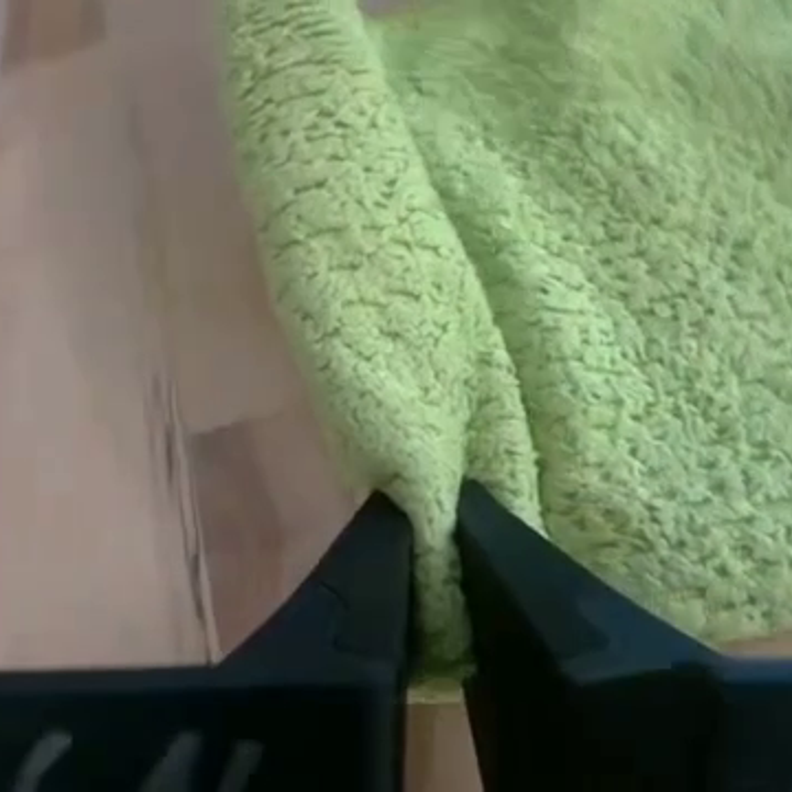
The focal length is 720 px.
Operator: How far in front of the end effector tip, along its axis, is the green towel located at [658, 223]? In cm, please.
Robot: About 4.4 centimeters.
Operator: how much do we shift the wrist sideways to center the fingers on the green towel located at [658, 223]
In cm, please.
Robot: Estimate: 4.6 centimeters right.
